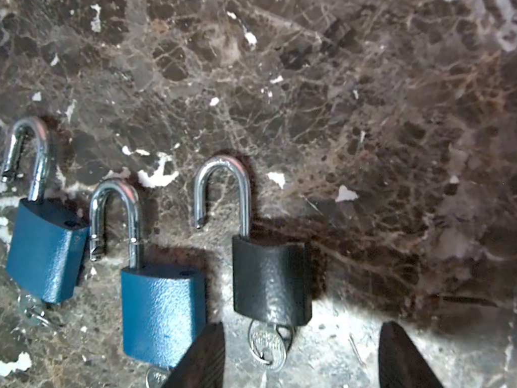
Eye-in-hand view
<question>Does 2.5 inches of forward motion overshoot the dark padlock near (270,269), in terms of where the gripper's fingertips end up? Yes or no?</question>
<answer>Yes.</answer>
<question>If the robot picked up the dark padlock near (270,269), would it need to carry it left or right to reach the blue padlock near (46,253)?</question>
<answer>Left.</answer>
<question>Would the gripper's fingertips pass the blue padlock near (46,253) on a forward move of 5 inches? Yes or no?</question>
<answer>Yes.</answer>
